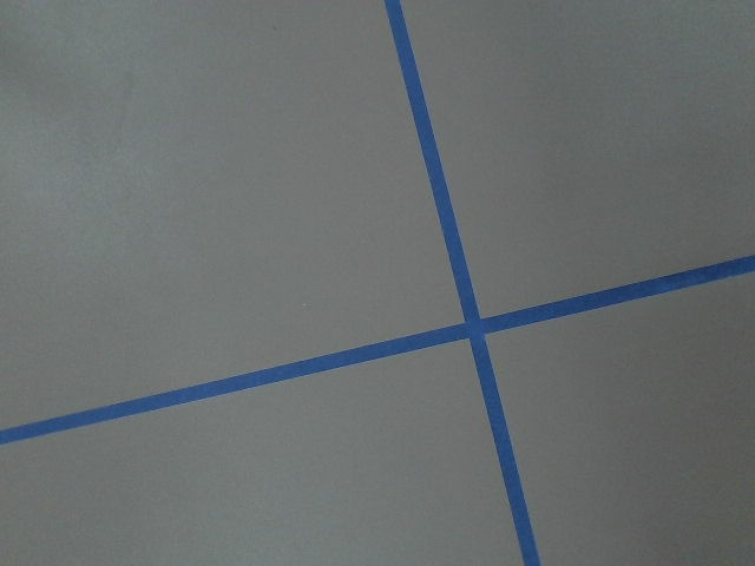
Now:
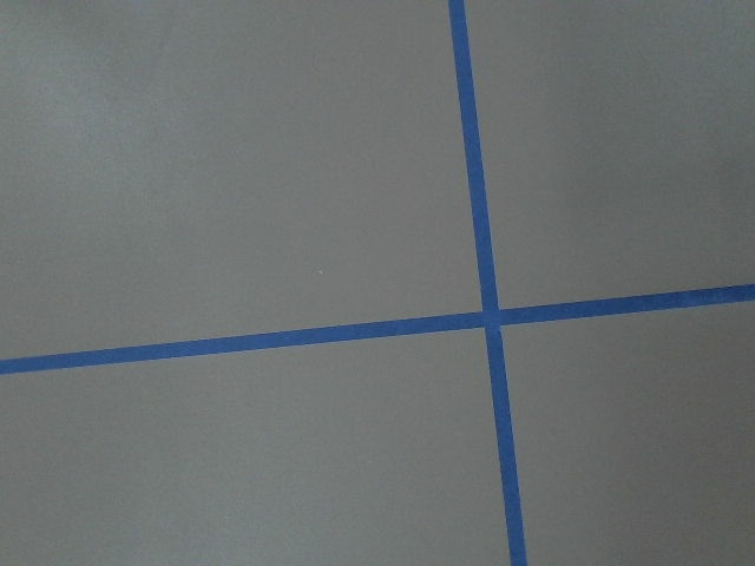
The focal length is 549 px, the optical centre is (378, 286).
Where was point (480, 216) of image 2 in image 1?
[450, 231]
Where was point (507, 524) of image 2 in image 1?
[517, 527]
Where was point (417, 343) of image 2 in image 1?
[406, 362]
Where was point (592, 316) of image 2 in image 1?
[572, 314]
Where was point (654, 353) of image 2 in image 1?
[636, 342]
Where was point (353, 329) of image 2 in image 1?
[342, 356]
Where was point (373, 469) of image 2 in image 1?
[379, 491]
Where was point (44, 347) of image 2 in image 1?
[47, 412]
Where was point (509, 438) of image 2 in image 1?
[507, 443]
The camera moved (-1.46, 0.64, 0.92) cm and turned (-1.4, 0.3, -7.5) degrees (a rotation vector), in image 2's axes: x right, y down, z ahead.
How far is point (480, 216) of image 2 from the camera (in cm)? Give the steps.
Same point in image 1: (450, 231)
Lens distortion: small
Corrected for the turn = (450, 231) rotated by (1.4, -0.3, 7.5) degrees = (455, 227)
Shift in x = 455 - 480 = -25 px
Pixels from centre = 455 - 378 = 77 px
Depth = (focal length * move right - pixels from centre * move ahead) / shift = (549 * (-1.46) - 77 * 0.92) / (-25) = (-801.54 - 70.84) / (-25) = -872.38 / (-25) = 34.9 cm
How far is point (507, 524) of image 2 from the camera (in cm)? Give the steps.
Same point in image 1: (517, 527)
Lens distortion: small
Corrected for the turn = (517, 527) rotated by (1.4, -0.3, 7.5) degrees = (481, 527)
Shift in x = 481 - 507 = -26 px
Pixels from centre = 481 - 378 = 103 px
Depth = (focal length * move right - pixels from centre * move ahead) / shift = (549 * (-1.46) - 103 * 0.92) / (-26) = (-801.54 - 94.76) / (-26) = -896.3 / (-26) = 34.5 cm
